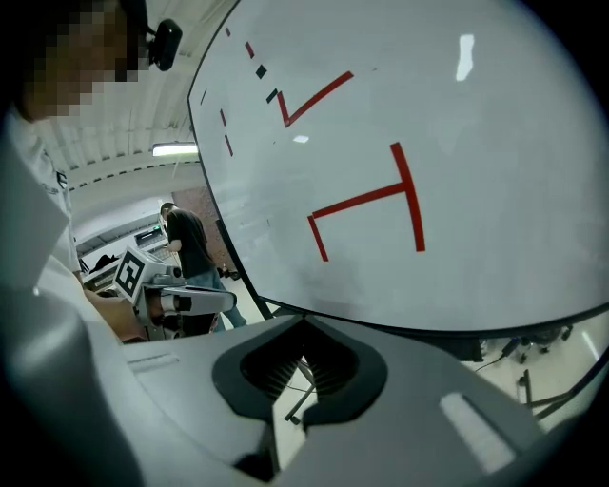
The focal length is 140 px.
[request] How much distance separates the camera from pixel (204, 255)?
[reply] 129.6 cm
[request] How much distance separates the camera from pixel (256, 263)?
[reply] 41.4 cm
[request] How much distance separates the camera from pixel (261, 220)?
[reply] 31.2 cm
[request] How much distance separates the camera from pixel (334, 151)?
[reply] 16.0 cm
